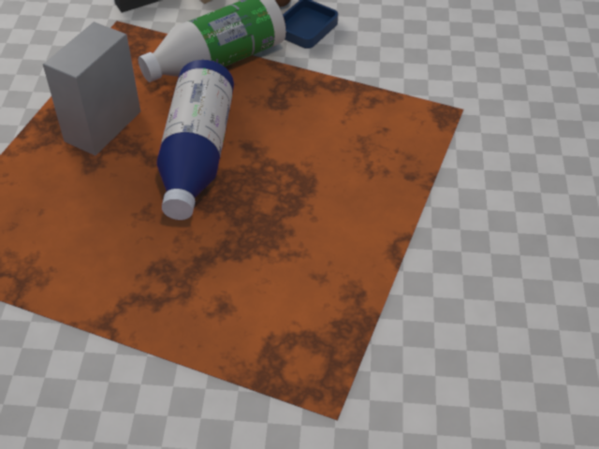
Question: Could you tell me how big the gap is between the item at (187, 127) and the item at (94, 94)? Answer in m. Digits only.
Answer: 0.042

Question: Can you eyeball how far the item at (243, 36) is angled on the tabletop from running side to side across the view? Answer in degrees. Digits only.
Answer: 34

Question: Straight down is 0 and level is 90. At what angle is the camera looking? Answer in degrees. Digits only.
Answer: 40

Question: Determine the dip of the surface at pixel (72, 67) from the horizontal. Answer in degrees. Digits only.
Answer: 0

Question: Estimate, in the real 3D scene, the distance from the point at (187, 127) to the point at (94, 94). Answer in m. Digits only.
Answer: 0.103

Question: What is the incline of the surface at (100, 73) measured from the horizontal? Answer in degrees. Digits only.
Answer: 90

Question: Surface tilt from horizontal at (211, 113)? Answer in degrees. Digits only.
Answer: 37

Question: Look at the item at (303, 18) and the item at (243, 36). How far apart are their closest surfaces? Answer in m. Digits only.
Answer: 0.009

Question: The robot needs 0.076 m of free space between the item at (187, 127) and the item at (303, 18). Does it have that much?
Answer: Yes.

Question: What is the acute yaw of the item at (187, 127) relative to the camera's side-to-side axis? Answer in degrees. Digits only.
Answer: 85

